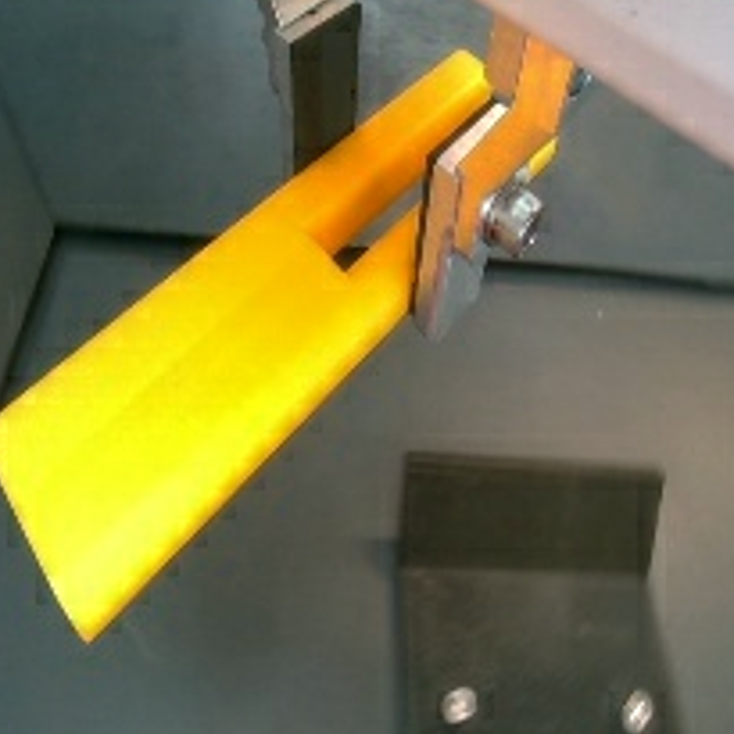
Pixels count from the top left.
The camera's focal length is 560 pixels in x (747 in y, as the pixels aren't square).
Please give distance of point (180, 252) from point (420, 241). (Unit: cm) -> 24.9cm
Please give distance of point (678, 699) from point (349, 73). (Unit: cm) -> 24.7cm
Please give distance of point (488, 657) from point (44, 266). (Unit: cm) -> 29.3cm
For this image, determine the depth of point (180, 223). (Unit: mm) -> 334mm
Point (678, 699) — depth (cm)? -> 25.6cm
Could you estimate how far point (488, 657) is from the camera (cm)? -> 24.8cm
